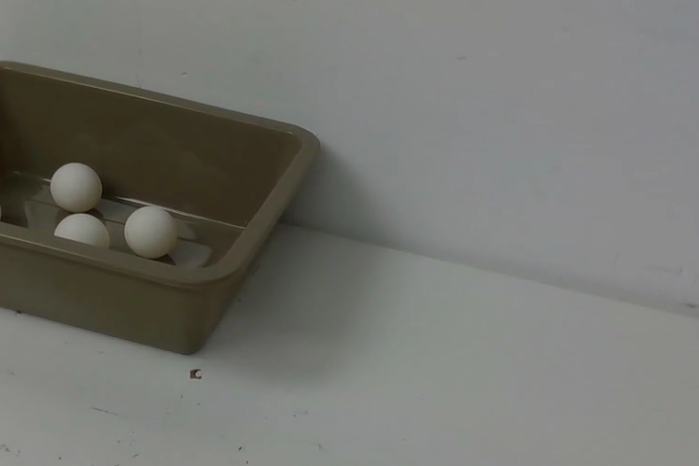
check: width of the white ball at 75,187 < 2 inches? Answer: yes
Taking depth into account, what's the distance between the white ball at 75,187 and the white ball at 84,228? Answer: About 2.5 inches apart.
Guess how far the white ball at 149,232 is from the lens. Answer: It's about 25.1 inches away.
